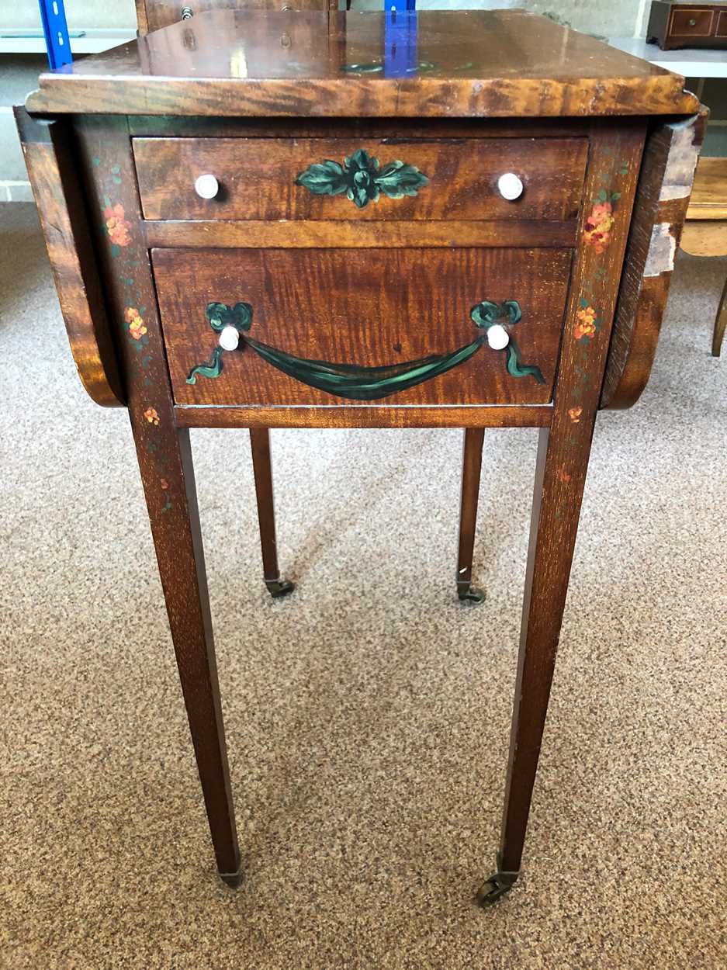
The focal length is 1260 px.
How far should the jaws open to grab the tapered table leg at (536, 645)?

~32 mm

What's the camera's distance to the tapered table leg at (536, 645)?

~1159 mm

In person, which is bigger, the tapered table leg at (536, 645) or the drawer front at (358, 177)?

The tapered table leg

